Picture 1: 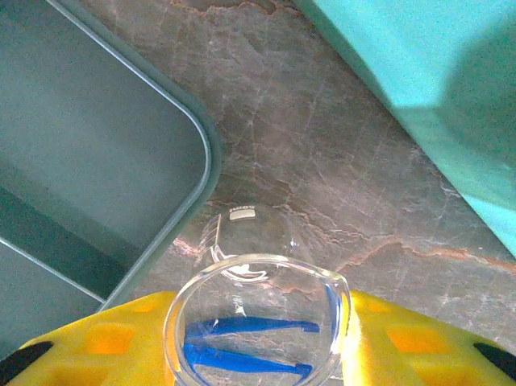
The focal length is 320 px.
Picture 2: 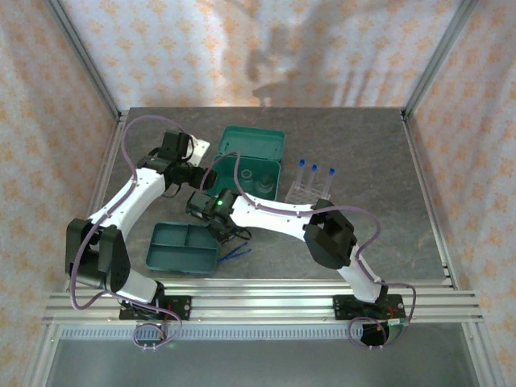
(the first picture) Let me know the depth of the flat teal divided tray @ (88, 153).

Roughly 0.125m.

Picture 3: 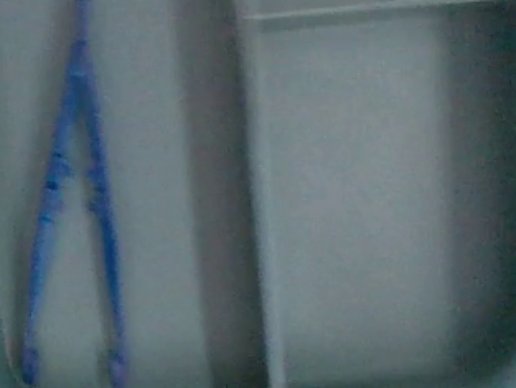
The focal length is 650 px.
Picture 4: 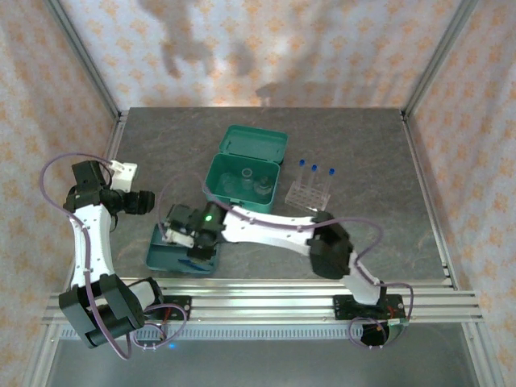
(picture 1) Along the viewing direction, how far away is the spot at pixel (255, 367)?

Approximately 0.154m.

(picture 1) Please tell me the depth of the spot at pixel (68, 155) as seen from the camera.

Its depth is about 0.125m.

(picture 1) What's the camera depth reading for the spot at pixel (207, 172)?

Close to 0.103m.

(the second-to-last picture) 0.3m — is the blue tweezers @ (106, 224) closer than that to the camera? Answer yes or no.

Yes

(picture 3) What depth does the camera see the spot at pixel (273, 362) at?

It's roughly 0.170m from the lens.

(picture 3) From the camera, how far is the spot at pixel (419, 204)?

0.193m.

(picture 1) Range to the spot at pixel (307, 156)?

It's 0.134m away.

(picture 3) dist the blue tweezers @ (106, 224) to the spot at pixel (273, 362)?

I get 0.059m.

